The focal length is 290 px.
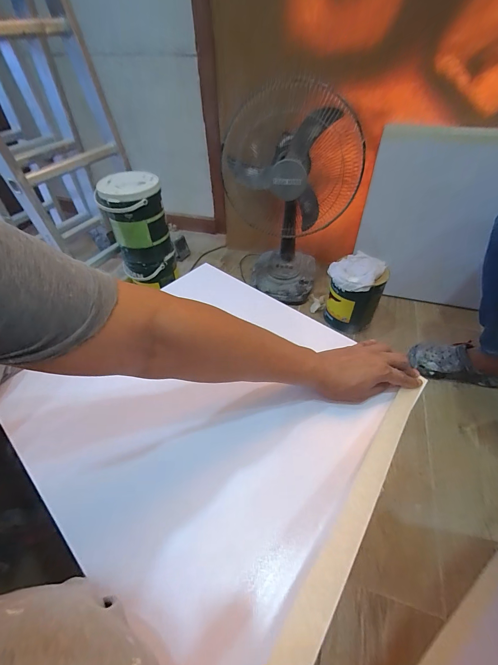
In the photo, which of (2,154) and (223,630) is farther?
(2,154)

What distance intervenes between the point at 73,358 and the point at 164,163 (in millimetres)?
1509

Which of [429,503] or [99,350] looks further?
[429,503]

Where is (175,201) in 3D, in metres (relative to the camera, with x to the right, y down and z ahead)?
(-0.384, -0.682, 1.527)

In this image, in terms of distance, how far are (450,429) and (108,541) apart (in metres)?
0.799

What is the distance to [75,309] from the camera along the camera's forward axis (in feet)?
0.674

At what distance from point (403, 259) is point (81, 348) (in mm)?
1188

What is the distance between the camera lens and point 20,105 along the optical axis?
1009 mm

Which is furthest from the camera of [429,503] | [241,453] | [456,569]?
[429,503]

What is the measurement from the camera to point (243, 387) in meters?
0.449

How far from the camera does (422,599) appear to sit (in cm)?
53.1

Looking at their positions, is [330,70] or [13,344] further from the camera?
[330,70]

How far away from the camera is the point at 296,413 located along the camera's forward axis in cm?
42.0

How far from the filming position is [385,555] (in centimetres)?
57.5

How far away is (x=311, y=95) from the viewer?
30.26 inches

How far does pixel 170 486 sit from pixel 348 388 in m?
0.263

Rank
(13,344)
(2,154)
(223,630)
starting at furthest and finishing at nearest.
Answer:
(2,154)
(223,630)
(13,344)

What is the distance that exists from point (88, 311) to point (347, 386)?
1.068 ft

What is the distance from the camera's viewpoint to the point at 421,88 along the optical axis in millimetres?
847

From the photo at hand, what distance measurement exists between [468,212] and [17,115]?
157.5 centimetres

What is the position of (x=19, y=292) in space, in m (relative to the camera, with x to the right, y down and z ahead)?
(-0.146, -0.026, 0.186)

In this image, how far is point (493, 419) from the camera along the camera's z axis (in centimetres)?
76.8

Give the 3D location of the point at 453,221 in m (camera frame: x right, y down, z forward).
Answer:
(0.676, -0.366, 0.963)
